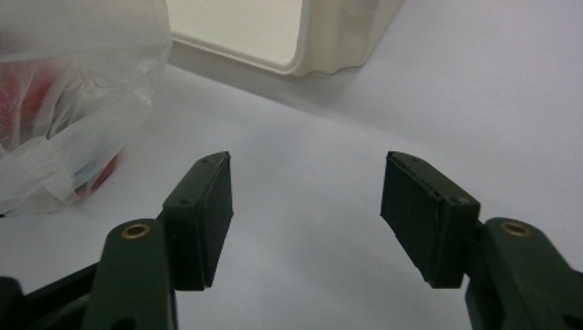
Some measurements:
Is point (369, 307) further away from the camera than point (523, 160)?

no

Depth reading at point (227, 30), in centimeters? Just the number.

25.0

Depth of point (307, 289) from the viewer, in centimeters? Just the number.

13.7

